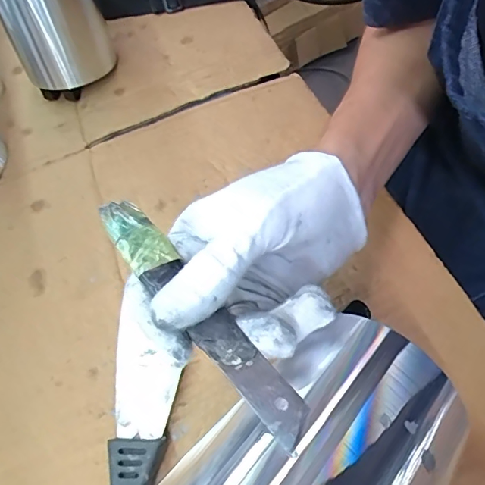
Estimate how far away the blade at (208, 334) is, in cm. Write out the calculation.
Endpoints: (106, 204), (301, 436)
Actual size ≈ 13.1 cm
Size in pixels = sqrt((301 - 106)^2 + (436 - 204)^2) = 303 px
Focal length ≈ 450 px
Distance = focal length * actual size / size in pixels = 450 * 13.1 / 303 = 19.5 cm
